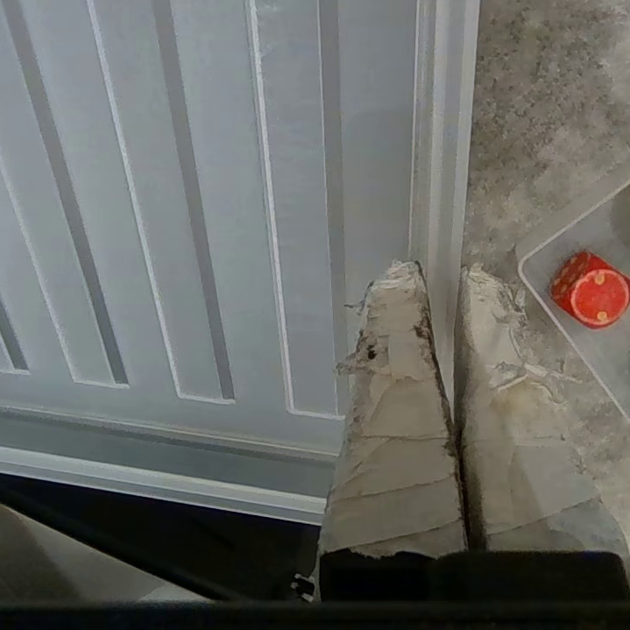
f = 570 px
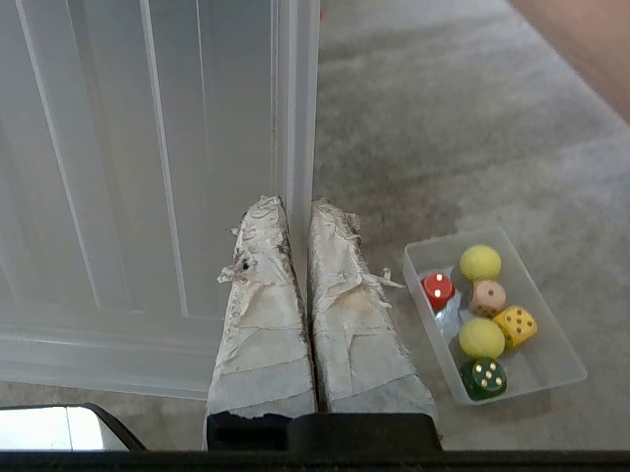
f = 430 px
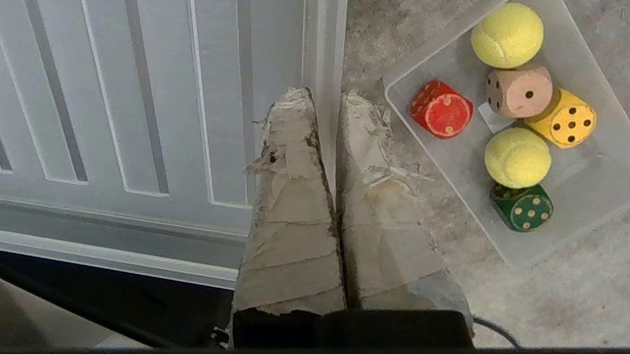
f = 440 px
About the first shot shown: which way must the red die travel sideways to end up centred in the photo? left
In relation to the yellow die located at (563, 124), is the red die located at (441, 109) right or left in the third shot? left
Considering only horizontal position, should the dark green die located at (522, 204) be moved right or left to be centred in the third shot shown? left
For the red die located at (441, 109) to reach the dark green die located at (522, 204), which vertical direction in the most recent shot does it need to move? down
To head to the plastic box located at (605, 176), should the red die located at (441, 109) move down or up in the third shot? down
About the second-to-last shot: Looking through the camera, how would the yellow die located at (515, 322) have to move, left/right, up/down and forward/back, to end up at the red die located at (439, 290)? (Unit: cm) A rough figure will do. left 11 centimeters, then up 5 centimeters, then forward 3 centimeters
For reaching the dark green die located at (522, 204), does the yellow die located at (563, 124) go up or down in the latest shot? down
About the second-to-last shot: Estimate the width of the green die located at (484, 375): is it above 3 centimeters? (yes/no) yes
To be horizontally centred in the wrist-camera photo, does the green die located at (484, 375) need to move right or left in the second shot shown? left
